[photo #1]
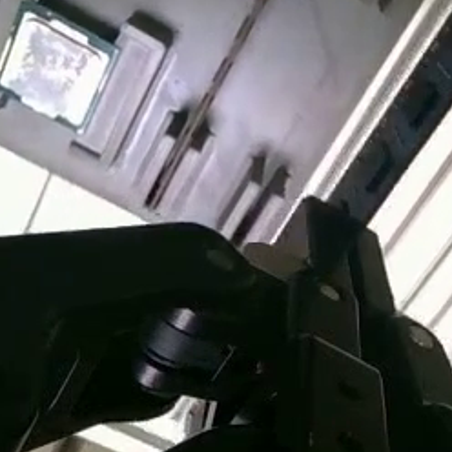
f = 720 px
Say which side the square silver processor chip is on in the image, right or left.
left

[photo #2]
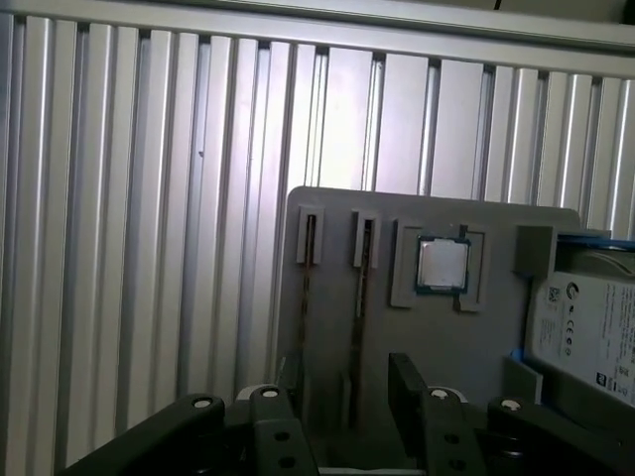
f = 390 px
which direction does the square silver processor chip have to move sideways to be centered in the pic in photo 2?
left

